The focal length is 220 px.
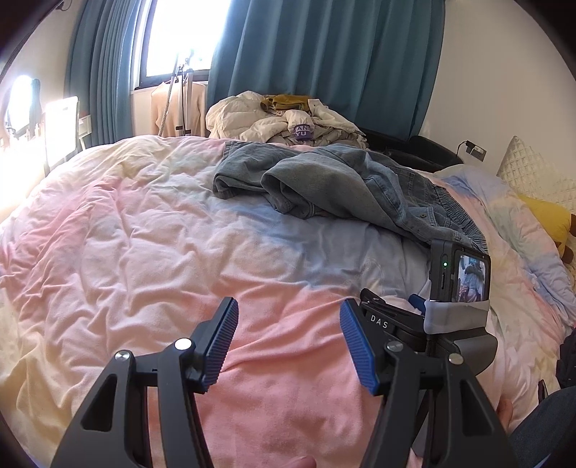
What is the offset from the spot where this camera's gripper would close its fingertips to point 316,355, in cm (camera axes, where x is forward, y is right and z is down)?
(5.4, 2.7, 6.5)

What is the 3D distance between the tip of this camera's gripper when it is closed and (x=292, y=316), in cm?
9.6

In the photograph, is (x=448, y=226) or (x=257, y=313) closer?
(x=257, y=313)

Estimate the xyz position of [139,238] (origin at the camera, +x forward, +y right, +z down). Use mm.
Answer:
(259, -205, -12)

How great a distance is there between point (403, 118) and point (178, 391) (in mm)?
2074

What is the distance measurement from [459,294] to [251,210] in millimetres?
310

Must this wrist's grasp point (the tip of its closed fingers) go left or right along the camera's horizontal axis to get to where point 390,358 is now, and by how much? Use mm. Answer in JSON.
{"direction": "right", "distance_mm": 39}

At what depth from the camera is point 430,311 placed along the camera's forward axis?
0.471 feet

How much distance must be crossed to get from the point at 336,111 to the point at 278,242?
60.60 inches

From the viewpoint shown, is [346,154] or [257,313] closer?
[257,313]

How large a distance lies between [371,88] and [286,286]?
1732 mm

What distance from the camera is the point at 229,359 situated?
0.169 meters

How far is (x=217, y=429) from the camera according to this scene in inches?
4.67

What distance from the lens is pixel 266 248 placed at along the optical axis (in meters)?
0.287

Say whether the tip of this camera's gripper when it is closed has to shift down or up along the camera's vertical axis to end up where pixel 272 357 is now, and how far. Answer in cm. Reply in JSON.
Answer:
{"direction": "down", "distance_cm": 6.1}

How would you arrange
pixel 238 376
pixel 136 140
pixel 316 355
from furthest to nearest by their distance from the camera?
pixel 136 140 > pixel 316 355 > pixel 238 376

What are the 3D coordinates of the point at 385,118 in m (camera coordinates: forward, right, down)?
(1.455, 0.799, -1.042)

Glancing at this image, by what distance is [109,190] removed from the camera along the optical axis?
32.1cm

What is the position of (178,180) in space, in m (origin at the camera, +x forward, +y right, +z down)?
(0.392, -0.219, -0.134)

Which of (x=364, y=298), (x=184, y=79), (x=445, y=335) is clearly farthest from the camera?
(x=184, y=79)

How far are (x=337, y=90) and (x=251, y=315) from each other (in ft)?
5.457

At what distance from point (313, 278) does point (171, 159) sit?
43.4 centimetres

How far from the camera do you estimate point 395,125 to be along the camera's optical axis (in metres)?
1.506

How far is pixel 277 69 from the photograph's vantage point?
115.0 cm

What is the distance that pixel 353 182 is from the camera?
345 millimetres

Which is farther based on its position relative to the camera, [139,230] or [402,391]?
[139,230]

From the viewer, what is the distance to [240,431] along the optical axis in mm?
121
